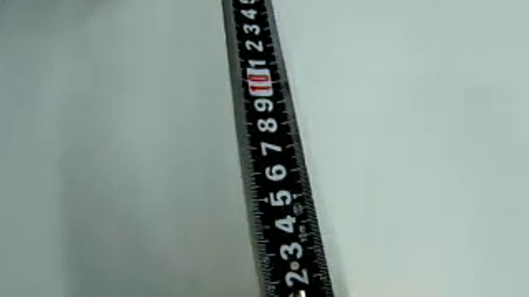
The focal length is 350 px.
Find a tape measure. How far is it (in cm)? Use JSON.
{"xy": [289, 244], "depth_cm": 11.3}
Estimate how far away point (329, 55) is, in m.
0.163
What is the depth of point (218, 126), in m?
0.150
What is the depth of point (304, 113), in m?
0.152
